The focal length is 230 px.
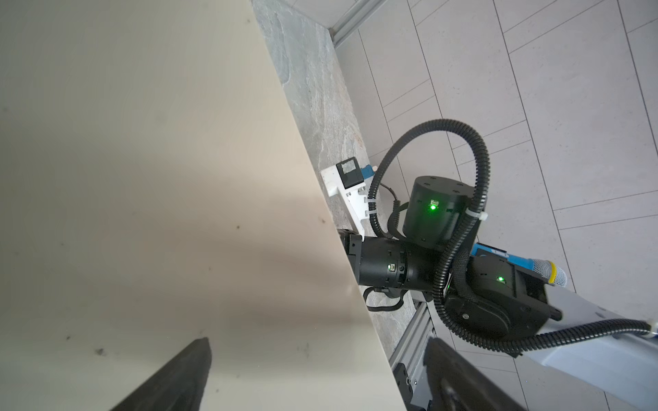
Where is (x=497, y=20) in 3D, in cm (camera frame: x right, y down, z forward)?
(34.2, -35.2, 43.9)

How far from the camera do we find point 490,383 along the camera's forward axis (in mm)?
70

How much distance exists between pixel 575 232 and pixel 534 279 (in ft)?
1.13

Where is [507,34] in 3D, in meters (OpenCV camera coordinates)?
(0.358, -0.325, 0.435)

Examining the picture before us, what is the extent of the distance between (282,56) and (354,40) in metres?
0.29

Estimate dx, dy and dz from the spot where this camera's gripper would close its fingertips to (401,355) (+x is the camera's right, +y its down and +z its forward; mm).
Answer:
(173, 221, 385)

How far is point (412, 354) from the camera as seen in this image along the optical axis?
51.5 centimetres

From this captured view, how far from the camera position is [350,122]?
0.55 meters

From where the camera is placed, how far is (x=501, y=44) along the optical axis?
17.45 inches

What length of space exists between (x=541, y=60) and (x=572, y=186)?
22.4 cm

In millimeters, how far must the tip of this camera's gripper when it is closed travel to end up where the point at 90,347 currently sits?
114

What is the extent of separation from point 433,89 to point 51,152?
2.048ft

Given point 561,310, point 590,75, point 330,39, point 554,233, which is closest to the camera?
point 561,310

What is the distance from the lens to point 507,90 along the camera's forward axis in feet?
1.49

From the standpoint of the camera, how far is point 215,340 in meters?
0.13

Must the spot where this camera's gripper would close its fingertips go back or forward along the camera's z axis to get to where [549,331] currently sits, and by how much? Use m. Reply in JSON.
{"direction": "forward", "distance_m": 0.108}

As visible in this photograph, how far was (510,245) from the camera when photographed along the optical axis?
505 mm

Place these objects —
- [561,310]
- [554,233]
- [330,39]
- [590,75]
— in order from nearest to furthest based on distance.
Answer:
[561,310], [590,75], [554,233], [330,39]

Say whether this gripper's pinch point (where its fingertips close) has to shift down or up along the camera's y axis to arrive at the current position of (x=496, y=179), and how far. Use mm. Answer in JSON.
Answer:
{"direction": "up", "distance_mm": 126}

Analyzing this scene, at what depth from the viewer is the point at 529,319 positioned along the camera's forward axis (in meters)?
0.21

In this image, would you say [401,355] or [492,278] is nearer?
[492,278]

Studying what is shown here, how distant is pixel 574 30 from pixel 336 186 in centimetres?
50.5

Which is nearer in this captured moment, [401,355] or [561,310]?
[561,310]

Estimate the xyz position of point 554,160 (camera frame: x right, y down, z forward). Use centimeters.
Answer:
(44.9, -10.1, 43.6)

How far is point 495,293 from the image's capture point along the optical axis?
0.711 ft

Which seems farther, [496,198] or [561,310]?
[496,198]

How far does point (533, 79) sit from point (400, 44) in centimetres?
27.9
